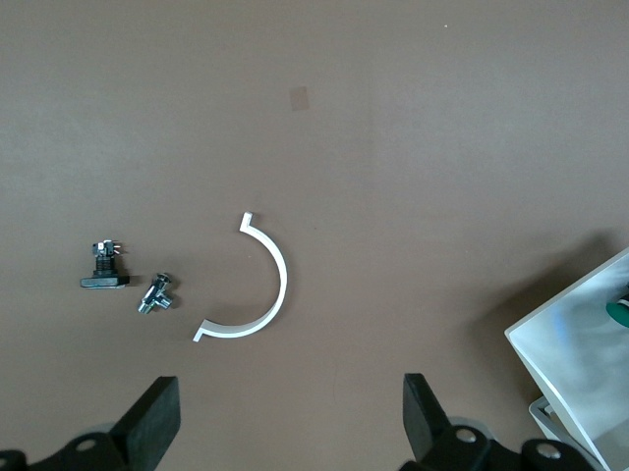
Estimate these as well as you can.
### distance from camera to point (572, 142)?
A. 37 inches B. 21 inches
B

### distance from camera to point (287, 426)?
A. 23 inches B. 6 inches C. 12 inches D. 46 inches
A

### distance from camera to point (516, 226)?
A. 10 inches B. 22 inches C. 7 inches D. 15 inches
B

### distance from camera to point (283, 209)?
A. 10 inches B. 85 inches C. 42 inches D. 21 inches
D

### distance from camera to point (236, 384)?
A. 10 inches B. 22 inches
B

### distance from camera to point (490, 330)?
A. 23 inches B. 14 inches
A

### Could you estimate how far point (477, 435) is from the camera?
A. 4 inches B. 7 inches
A

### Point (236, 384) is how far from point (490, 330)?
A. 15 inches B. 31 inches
A

